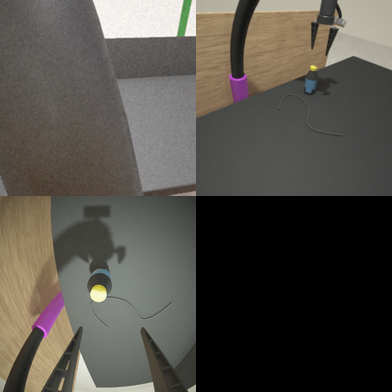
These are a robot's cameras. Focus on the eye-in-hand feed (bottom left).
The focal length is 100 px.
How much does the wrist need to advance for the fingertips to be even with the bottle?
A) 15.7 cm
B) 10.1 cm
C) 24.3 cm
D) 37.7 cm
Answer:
B) 10.1 cm
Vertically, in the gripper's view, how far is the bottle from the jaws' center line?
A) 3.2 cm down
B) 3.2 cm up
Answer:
B) 3.2 cm up
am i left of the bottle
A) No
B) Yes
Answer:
A) No
